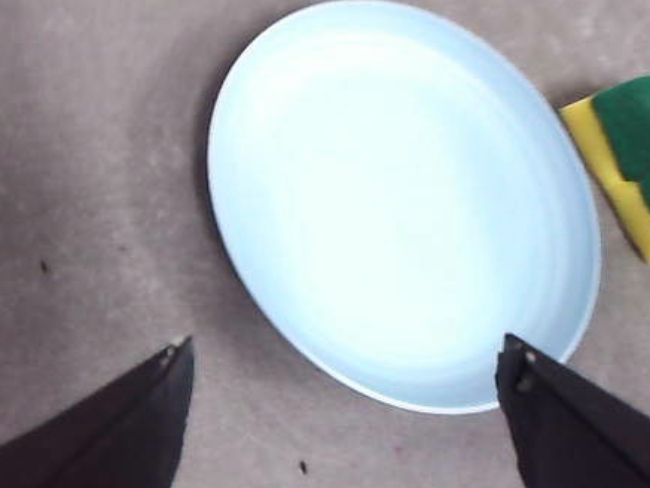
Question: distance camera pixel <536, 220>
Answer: About 13.5 in.

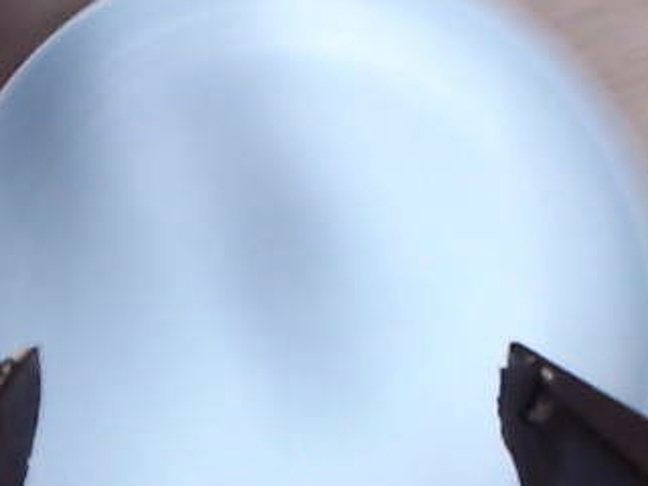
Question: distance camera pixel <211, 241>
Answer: About 10.2 in.

